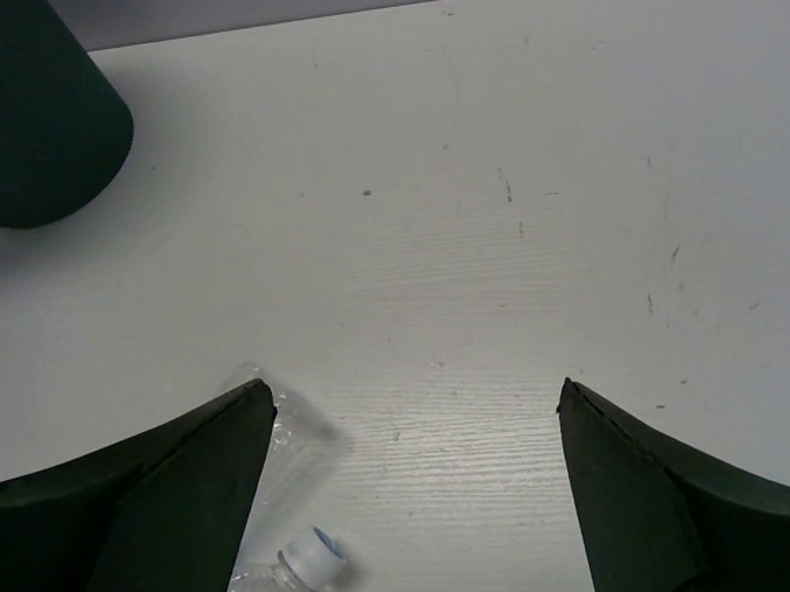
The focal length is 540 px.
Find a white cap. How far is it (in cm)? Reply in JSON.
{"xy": [315, 558], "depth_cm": 28.8}
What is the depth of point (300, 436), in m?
0.36
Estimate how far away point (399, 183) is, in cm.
42.5
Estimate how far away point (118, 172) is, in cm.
48.2
